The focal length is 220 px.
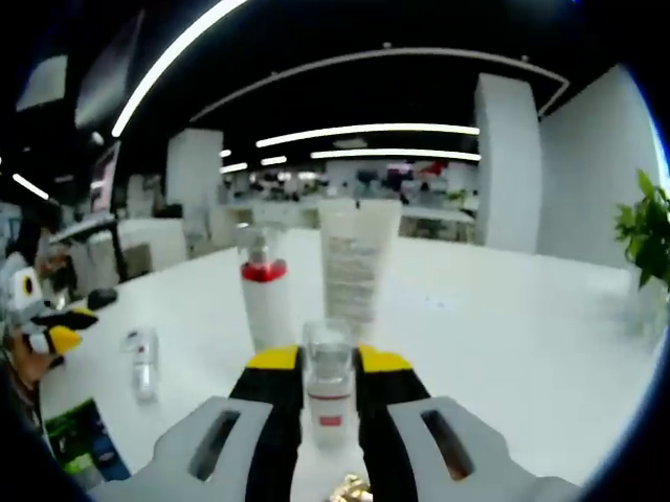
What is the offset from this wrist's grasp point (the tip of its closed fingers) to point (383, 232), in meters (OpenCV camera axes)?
(0.024, -0.069, 0.022)

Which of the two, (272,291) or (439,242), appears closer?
(272,291)

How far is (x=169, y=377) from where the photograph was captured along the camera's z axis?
18.5 centimetres

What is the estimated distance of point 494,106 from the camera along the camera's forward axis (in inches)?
63.83

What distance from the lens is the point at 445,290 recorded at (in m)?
0.428

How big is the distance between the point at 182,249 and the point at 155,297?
184.4cm

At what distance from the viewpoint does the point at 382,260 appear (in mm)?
155

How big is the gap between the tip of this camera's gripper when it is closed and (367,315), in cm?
4.0

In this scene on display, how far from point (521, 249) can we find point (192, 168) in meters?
5.442

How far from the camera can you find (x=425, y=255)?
678 mm

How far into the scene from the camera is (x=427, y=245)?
32.17 inches

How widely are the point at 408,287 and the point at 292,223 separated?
2.619 metres

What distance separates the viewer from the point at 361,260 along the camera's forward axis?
6.14 inches

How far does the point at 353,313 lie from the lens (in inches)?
6.49

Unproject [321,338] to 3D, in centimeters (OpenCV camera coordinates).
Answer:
(-0.5, 4.8, 11.8)

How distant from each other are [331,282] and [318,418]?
103 millimetres

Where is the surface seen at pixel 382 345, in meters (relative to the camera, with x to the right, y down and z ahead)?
(0.068, 0.125, 0.275)

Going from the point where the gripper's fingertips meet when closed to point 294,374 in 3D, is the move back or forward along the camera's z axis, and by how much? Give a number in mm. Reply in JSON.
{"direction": "back", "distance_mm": 48}

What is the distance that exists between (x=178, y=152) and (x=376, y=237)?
477.0 centimetres

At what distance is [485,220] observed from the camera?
2.146m

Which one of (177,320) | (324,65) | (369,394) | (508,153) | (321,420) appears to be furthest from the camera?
(324,65)

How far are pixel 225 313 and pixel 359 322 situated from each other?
0.924ft

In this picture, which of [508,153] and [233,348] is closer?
[233,348]

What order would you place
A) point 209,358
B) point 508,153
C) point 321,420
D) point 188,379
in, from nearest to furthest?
point 321,420
point 188,379
point 209,358
point 508,153

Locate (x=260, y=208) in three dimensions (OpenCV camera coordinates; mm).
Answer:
(-1081, -663, 3203)

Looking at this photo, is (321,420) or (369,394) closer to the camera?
(369,394)

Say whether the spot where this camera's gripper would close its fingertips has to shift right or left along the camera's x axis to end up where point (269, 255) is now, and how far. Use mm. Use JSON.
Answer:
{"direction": "left", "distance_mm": 66}
